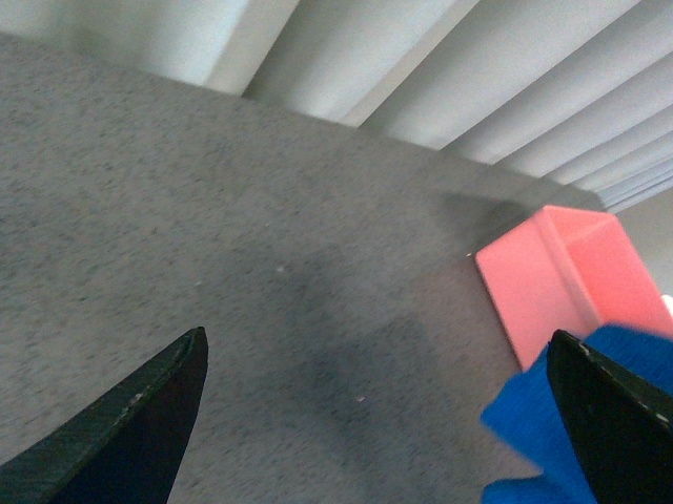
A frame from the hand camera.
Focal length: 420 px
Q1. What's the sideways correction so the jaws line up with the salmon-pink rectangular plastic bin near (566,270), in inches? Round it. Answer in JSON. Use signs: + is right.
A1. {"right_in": 9}

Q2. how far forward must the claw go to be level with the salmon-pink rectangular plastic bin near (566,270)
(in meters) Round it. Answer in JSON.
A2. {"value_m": 0.29}

